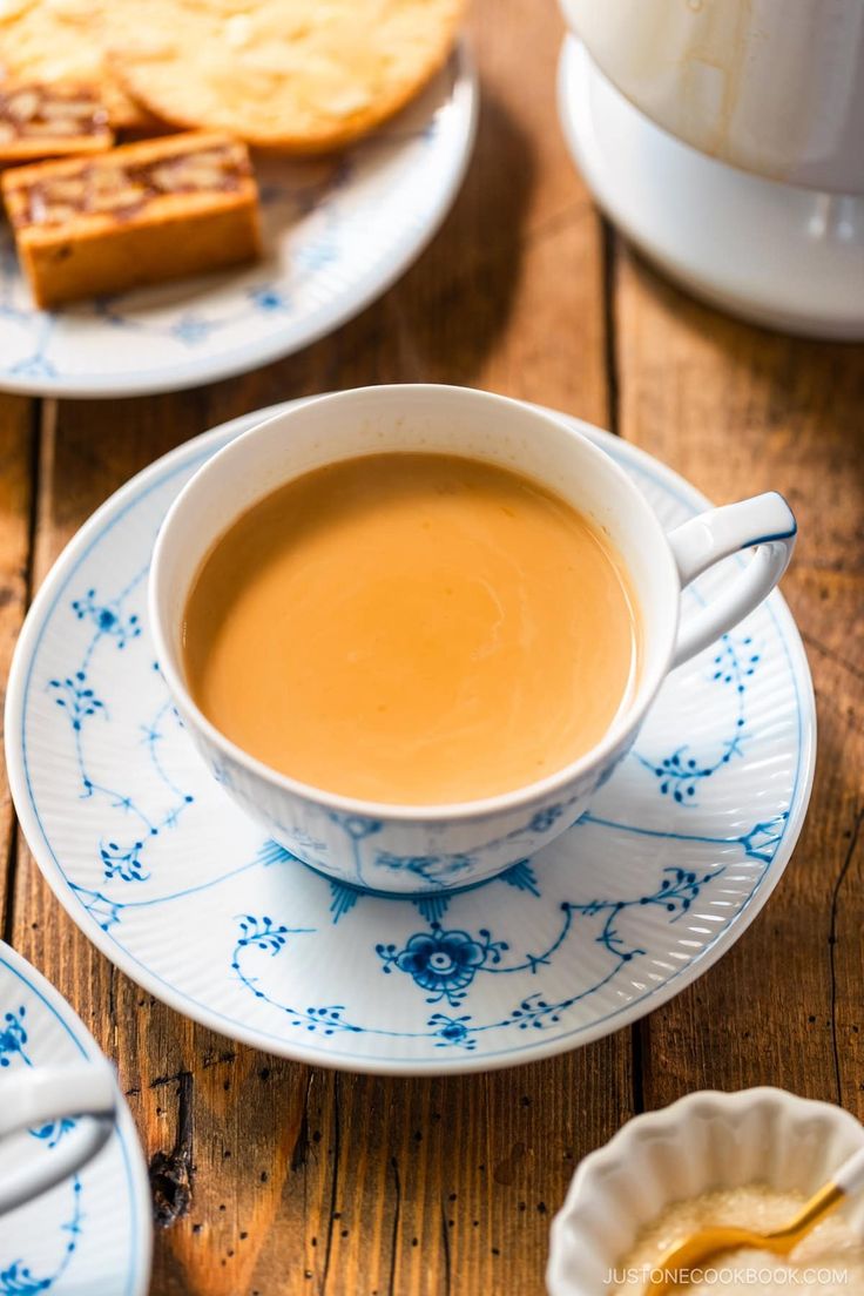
object width the white teacup with blue pattern at [513, 447]	8.7 cm
the white teacup with blue pattern at [513, 447] range from camera	43.2 cm
distance from the cup handle at [721, 544] to the white teacup with blue pattern at [513, 447]	5.4 cm
camera depth of the cup handle at [721, 544]	39.5 cm
